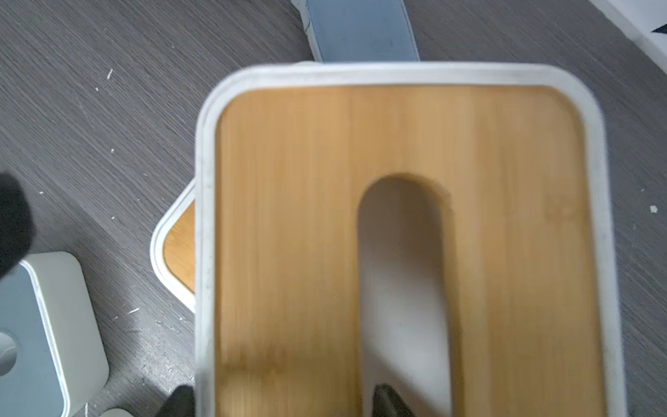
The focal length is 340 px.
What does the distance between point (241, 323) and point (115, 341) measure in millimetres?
269

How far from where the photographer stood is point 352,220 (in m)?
0.10

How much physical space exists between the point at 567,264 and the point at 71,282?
32.0 centimetres

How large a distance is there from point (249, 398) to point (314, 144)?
6.8 centimetres

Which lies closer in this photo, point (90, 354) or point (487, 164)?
point (487, 164)

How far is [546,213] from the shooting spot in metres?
0.11

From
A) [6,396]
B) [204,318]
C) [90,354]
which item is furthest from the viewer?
[90,354]

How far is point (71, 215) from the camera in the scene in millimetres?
279

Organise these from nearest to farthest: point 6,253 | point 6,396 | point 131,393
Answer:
point 6,253 < point 6,396 < point 131,393

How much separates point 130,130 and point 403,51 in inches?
9.90

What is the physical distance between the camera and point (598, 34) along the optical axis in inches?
14.37

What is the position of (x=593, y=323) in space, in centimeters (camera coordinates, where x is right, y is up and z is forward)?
(7.4, -3.1, 10.7)

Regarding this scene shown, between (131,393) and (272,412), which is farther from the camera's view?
(131,393)

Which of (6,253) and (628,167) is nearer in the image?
(6,253)

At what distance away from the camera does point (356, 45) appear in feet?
0.94

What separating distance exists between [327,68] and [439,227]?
0.179 feet

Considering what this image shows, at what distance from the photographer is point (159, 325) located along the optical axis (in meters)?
0.29

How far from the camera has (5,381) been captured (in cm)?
20.9

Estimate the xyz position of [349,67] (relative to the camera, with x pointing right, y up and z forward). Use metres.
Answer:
(0.004, 0.038, 0.100)

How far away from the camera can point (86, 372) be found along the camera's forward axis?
0.24 metres

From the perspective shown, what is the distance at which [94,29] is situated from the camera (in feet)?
0.96

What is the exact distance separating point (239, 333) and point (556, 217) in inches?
3.81

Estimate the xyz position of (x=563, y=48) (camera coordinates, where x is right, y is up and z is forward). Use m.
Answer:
(0.220, 0.145, 0.358)
